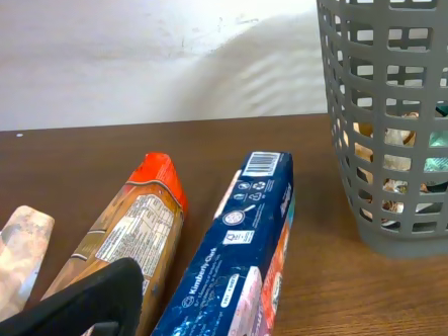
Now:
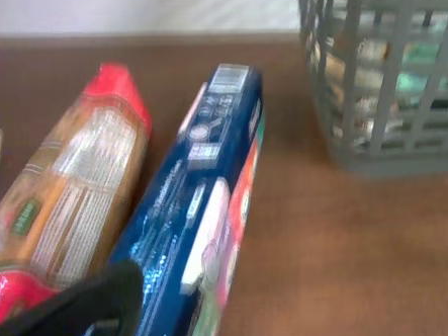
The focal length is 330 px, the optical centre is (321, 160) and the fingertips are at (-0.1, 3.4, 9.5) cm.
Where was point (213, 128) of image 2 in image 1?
[247, 214]
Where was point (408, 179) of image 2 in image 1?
[442, 260]
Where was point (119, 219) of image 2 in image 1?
[153, 308]
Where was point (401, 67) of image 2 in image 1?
[428, 151]
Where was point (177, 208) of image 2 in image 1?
[211, 300]
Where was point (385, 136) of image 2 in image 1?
[416, 217]
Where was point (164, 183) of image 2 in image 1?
[198, 273]
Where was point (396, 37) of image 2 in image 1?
[420, 126]
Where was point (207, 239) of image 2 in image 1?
[239, 332]
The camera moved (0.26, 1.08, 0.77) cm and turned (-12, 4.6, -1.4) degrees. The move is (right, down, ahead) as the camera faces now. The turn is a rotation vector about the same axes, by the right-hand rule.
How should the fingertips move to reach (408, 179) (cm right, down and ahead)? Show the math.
Match in image 1: (442, 260)
Lens distortion: small
With the camera's turn undone = (442, 260) rotated by (12, -4.6, 1.4) degrees = (407, 189)
Parallax in y = 189 - 179 = 10 px
Pixels from centre = 189 - 160 = 29 px
Depth = (focal length · move down - pixels from centre · move ahead) / parallax = (330 · 1.08 - 29 · 0.77) / 10 = (356.4 - 22.33) / 10 = 334.07 / 10 = 33.4 cm
Right of the camera = (x - centre x) · depth / focal length = (408 - 321) · 33.4 / 330 = 8.8 cm
Down from the camera = (y - centre y) · depth / focal length = (179 - 160) · 33.4 / 330 = 1.9 cm
Offset = (right, down, depth) - fingertips = (8.8, 1.9, 33.4) - (-0.1, 3.4, 9.5) = (8.9, -1.5, 23.9) cm
Between the fingers? no
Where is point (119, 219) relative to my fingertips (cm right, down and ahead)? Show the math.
Match in image 1: (153, 308)
Lens distortion: small, but the shift is too small to rely on once the turn is undone
Depth ≈ 26.9 cm
Right of the camera ≈ -16.6 cm
Down from the camera ≈ 4.9 cm
Offset = (right, down, depth) - fingertips = (-16.6, 4.9, 26.9) - (-0.1, 3.4, 9.5) = (-16.5, 1.5, 17.4) cm
Between the fingers? no
